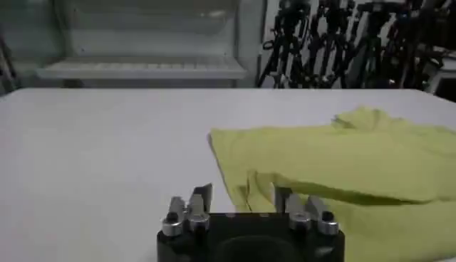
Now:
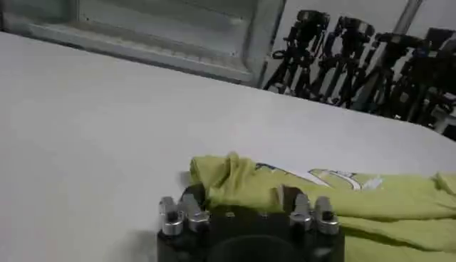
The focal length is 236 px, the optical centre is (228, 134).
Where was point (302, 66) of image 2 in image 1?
[292, 52]
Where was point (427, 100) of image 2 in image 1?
[417, 58]
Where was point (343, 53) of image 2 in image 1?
[328, 31]
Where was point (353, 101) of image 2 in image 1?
[346, 74]
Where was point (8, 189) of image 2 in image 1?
[115, 218]
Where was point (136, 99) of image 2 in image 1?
[164, 125]
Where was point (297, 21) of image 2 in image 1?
[279, 9]
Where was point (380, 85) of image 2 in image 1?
[370, 53]
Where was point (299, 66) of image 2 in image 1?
[290, 53]
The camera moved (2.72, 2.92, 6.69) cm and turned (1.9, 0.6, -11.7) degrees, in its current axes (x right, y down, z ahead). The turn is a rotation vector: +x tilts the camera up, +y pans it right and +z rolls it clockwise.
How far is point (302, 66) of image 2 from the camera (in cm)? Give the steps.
Match in image 1: (292, 52)
Lens distortion: small
Without the rotation = (292, 52) rotated by (-1.9, -0.6, 11.7) degrees = (303, 75)
Disparity in y = 75 - 66 = 9 px, too small to triangulate
Estimated depth: about 111.6 cm
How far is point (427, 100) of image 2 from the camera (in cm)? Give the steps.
Match in image 1: (417, 58)
Lens distortion: small
Without the rotation = (417, 58) rotated by (-1.9, -0.6, 11.7) degrees = (422, 106)
Disparity in y = 106 - 100 = 6 px, too small to triangulate
Estimated depth: about 130.9 cm
